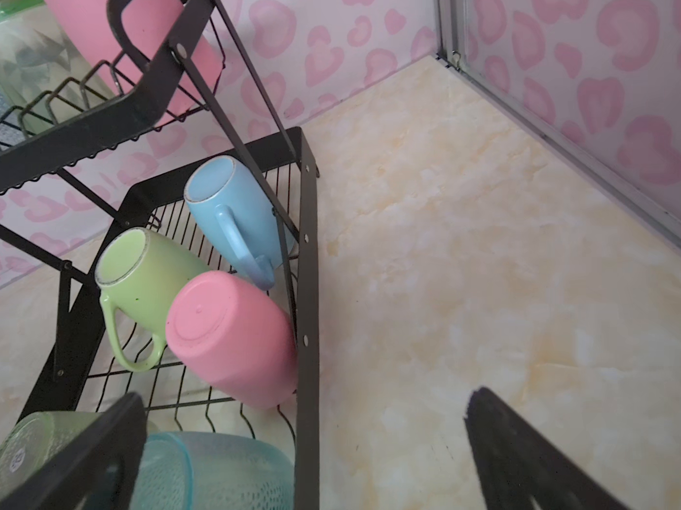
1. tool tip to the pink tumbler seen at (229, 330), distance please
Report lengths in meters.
0.123 m
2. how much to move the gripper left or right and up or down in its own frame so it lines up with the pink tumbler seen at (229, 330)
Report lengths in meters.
left: 0.048 m, down: 0.062 m
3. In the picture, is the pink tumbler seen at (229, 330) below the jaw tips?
no
